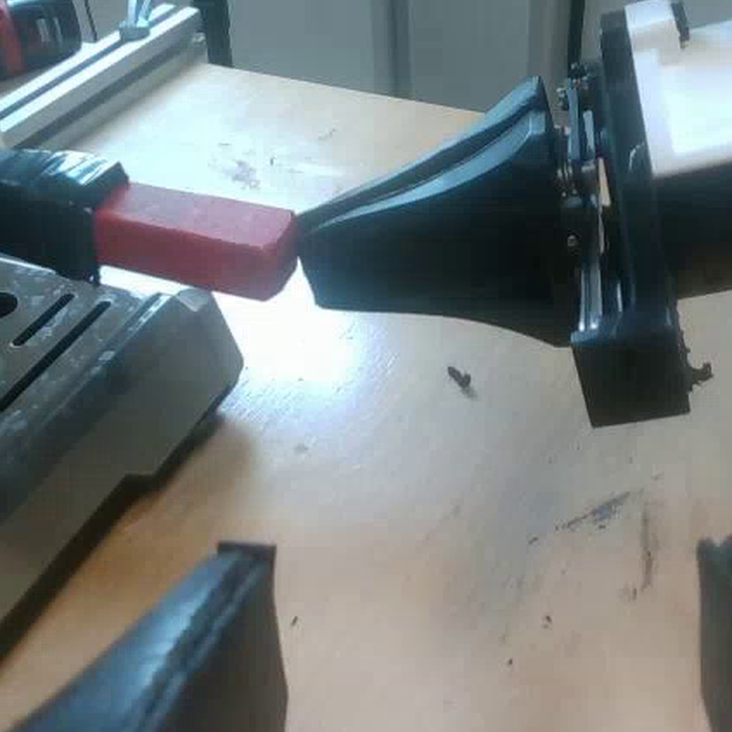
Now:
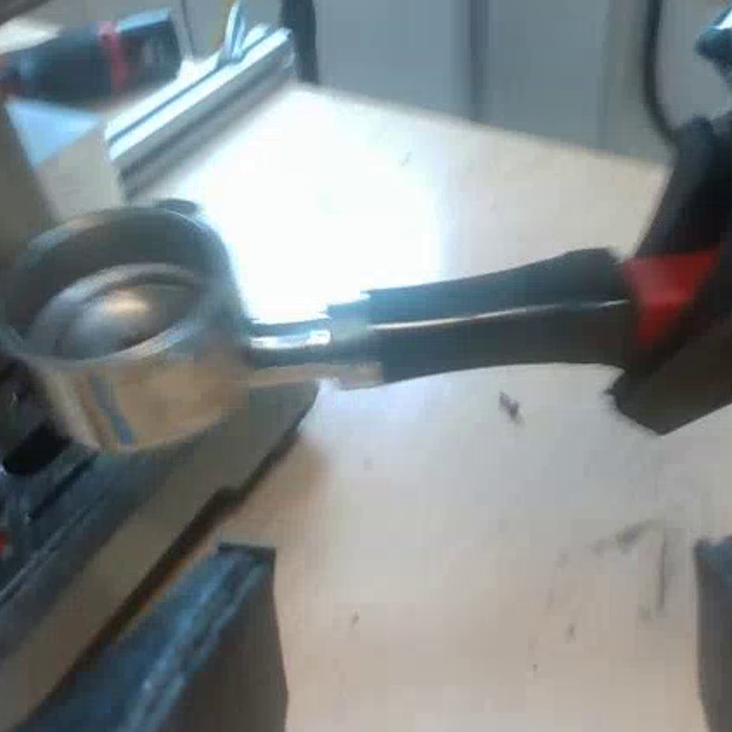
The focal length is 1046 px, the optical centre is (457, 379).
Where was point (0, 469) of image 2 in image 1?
out of view
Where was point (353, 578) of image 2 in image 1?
[291, 573]
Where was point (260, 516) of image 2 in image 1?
[180, 509]
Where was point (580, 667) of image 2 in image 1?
[562, 657]
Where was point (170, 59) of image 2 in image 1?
[69, 42]
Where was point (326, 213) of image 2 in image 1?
[244, 188]
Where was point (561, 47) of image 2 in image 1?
[485, 51]
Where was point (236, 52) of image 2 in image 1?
[140, 23]
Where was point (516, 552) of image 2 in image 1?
[479, 534]
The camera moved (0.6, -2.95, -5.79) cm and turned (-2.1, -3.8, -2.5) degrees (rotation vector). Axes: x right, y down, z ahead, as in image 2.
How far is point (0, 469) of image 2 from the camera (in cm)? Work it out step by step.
Same point in image 1: out of view, so can't triangulate
Estimated depth ≈ 39.9 cm
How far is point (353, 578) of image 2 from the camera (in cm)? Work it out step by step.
Same point in image 1: (291, 573)
Lens distortion: small
Corrected for the turn = (291, 573) rotated by (2.1, 3.8, 2.5) degrees = (355, 526)
Shift in y = 526 - 578 = -52 px
Pixels from centre = 526 - 379 = 147 px
Depth = (focal length * move down - pixels from centre * move ahead) / shift = (1046 * (-2.95) - 147 * (-5.79)) / (-52) = (-3085.7 - (-851.13)) / (-52) = -2234.57 / (-52) = 43.0 cm
